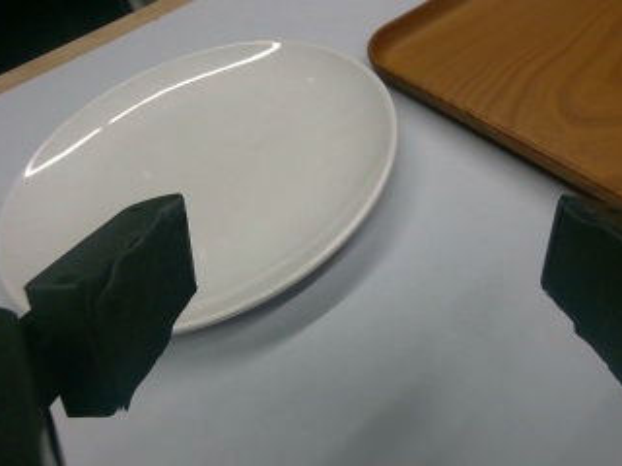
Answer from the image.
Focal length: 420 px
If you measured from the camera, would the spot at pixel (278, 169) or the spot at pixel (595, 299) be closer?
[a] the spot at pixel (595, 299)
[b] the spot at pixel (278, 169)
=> a
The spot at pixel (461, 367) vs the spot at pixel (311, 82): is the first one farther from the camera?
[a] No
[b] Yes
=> a
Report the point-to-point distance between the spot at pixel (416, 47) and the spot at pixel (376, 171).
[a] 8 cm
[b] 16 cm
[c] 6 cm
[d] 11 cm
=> d
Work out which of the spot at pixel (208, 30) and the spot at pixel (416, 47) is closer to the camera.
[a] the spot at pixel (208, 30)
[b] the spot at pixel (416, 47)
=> b
